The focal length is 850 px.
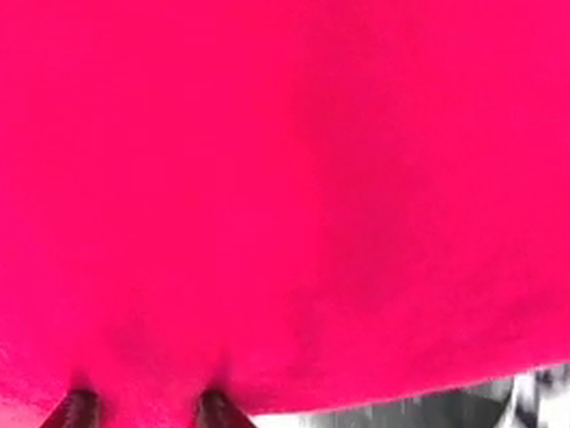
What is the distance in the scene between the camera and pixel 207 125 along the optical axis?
109mm

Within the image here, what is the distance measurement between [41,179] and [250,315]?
0.037m

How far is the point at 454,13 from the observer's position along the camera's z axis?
0.104 meters

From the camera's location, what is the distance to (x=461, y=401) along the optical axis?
150 mm

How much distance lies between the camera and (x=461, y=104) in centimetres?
11.0

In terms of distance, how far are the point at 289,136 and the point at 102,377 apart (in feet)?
0.176

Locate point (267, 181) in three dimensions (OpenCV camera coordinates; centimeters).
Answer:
(-0.3, -0.4, 11.4)

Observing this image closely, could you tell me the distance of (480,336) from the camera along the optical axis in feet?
0.437

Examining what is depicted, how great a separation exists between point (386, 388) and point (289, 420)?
0.069 ft

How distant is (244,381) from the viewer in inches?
5.37

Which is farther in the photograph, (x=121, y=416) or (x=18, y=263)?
(x=121, y=416)

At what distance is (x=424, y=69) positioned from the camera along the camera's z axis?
10.7cm

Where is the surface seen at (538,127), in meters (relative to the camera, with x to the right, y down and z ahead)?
(0.031, -0.010, 0.113)

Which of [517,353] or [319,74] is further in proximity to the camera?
[517,353]

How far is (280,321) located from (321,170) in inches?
1.04

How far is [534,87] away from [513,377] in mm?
57

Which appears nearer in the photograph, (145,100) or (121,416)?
(145,100)

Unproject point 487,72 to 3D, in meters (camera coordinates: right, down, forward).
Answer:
(0.024, -0.017, 0.108)

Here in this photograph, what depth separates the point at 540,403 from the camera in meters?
0.152

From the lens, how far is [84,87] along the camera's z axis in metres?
0.105
